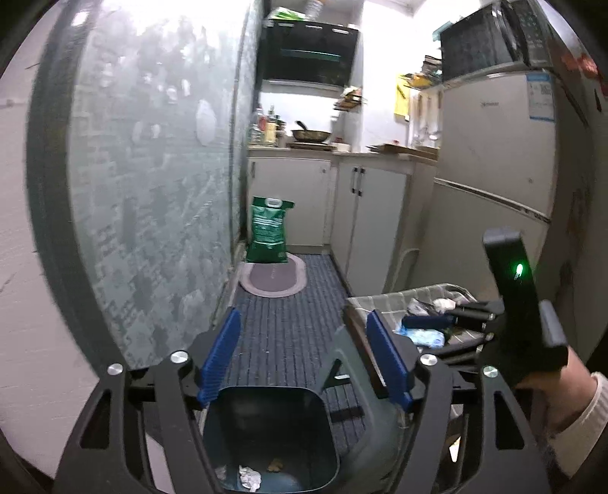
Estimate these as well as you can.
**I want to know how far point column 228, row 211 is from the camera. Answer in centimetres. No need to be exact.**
Roughly 102 cm from the viewpoint.

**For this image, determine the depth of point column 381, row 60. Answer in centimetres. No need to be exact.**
About 115 cm.

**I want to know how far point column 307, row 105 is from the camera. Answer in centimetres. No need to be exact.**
It's about 168 cm away.

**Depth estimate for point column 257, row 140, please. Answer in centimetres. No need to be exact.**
Maybe 140 cm.

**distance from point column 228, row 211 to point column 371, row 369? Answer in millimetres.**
Straight line: 925 mm.

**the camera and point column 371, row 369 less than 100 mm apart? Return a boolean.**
False

